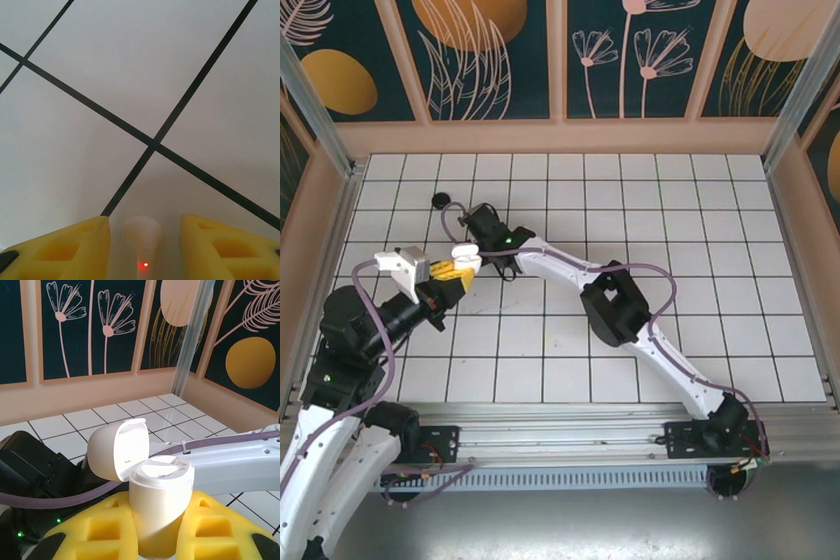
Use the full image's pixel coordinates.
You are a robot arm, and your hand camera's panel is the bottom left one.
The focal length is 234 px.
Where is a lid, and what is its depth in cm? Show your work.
Pixel: (119, 452)
Edge pixels: (115, 423), (122, 481)
Span in the image = √((122 - 115)² + (481 - 423)²) = 58 px
Physical span ≈ 2.1 cm
Depth = focal length · physical span / span in the image = 234 · 2.1 / 58 = 8.5 cm
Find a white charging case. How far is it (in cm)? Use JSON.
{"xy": [159, 486], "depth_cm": 7.1}
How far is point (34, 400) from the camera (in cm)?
64.2
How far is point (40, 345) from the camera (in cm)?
58.3
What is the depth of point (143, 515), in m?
0.074
